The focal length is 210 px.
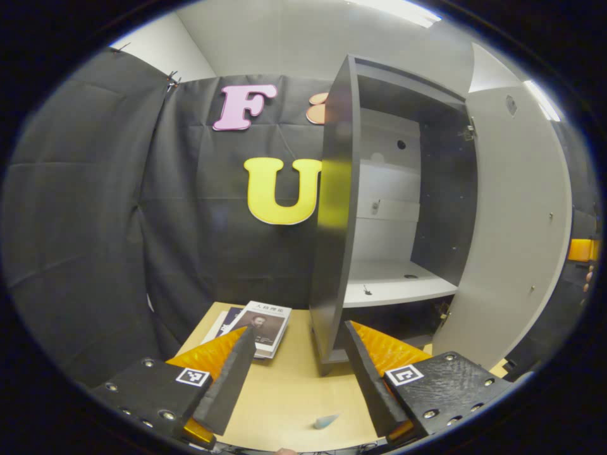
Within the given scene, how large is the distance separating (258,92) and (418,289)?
1.155 m

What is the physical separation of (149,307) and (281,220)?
808 millimetres

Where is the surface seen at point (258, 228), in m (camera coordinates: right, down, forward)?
(-0.192, 0.004, 0.842)

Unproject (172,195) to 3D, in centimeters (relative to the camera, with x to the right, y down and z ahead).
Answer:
(-57.9, -16.4, 74.9)

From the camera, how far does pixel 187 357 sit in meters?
0.082

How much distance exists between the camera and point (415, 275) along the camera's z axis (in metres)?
0.555

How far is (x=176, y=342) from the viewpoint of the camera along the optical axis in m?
0.797

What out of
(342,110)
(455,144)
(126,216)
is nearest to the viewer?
(342,110)

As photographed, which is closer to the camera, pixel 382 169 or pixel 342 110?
pixel 342 110

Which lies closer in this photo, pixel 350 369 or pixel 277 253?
pixel 350 369

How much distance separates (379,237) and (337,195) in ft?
1.126

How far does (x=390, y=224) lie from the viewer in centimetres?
68.8

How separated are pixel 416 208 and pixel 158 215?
1.088m

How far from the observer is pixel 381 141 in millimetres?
644

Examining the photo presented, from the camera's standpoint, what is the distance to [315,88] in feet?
2.768

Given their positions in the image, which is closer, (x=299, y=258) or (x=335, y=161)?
(x=335, y=161)

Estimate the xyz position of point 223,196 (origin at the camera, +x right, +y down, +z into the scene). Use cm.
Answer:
(-34.2, -15.4, 80.9)

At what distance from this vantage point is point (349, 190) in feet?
1.171

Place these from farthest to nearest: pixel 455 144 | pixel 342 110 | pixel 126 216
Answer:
1. pixel 126 216
2. pixel 455 144
3. pixel 342 110

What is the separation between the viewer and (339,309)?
0.392 meters

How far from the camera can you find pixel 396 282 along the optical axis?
50.2cm

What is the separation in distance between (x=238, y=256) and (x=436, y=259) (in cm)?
78.3

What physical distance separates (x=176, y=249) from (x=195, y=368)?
88.4 cm
